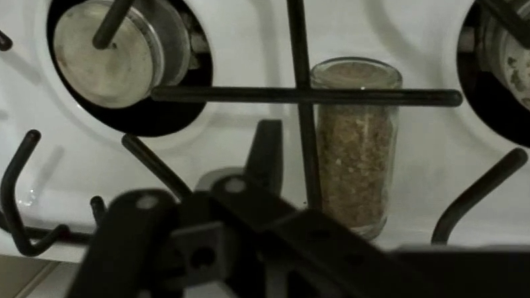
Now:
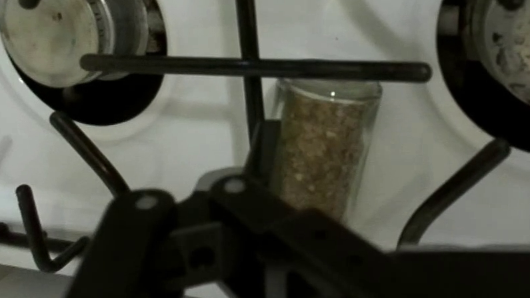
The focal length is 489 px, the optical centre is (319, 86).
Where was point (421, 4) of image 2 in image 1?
[442, 28]
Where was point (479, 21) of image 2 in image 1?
[492, 40]
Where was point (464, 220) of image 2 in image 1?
[479, 206]
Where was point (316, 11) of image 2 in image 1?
[349, 35]
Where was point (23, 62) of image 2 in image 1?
[80, 86]
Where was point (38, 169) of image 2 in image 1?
[91, 176]
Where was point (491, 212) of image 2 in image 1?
[502, 199]
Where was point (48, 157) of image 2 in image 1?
[100, 164]
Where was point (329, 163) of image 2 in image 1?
[370, 170]
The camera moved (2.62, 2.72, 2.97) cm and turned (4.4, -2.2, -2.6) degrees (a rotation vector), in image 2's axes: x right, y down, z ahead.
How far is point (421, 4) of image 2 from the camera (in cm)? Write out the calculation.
Same point in image 1: (442, 28)
Lens distortion: small
Corrected for the turn = (442, 28) rotated by (-4.4, 2.2, 2.6) degrees = (463, 71)
Shift in y = 71 - 4 = 67 px
Pixels from centre = 71 - 86 = -15 px
Depth = (focal length * move down - pixels from centre * move ahead) / shift = (489 * 2.72 - (-15) * 2.97) / 67 = (1330.08 - (-44.55)) / 67 = 1374.63 / 67 = 20.5 cm
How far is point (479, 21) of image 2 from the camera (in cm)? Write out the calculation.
Same point in image 1: (492, 40)
Lens distortion: small
Corrected for the turn = (492, 40) rotated by (-4.4, 2.2, 2.6) degrees = (514, 86)
Shift in y = 86 - 21 = 65 px
Pixels from centre = 86 - 86 = 0 px
Depth = (focal length * move down - pixels from centre * move ahead) / shift = (489 * 2.72 - 0 * 2.97) / 65 = (1330.08 - 0) / 65 = 1330.08 / 65 = 20.5 cm
